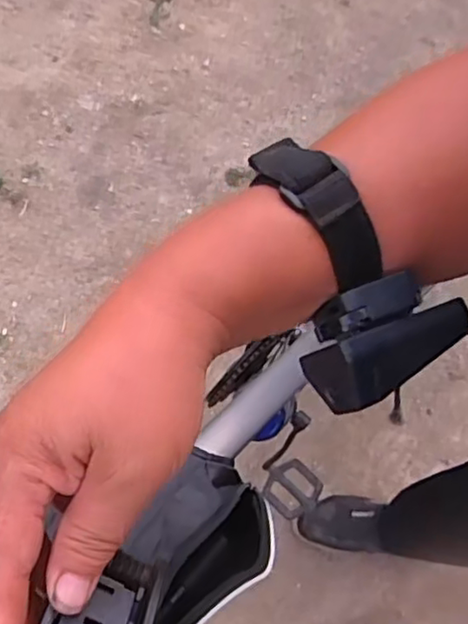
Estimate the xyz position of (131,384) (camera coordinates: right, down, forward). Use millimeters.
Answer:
(-38, 27, 219)

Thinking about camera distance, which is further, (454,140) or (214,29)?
(214,29)

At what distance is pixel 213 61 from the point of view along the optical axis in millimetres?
1685

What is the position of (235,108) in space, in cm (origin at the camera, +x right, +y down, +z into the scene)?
(-0.8, -50.7, 159.7)

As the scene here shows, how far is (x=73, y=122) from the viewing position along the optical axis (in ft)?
5.202

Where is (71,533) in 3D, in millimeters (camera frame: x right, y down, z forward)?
(-61, 84, 221)

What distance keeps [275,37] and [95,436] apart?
170.4 cm

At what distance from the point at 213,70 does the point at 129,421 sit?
1609 millimetres

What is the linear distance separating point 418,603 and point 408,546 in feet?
0.382

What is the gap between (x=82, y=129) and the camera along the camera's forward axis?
1.573 metres

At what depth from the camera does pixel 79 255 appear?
142.3 cm

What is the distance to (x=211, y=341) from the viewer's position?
0.241 metres

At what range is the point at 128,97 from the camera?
5.518ft

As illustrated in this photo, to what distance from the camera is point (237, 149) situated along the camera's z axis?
1549 mm

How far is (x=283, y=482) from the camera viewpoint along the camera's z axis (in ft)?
3.690

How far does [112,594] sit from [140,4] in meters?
1.821

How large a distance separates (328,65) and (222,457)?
1.419 meters

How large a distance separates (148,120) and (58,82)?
282mm

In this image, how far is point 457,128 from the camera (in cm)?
26.0
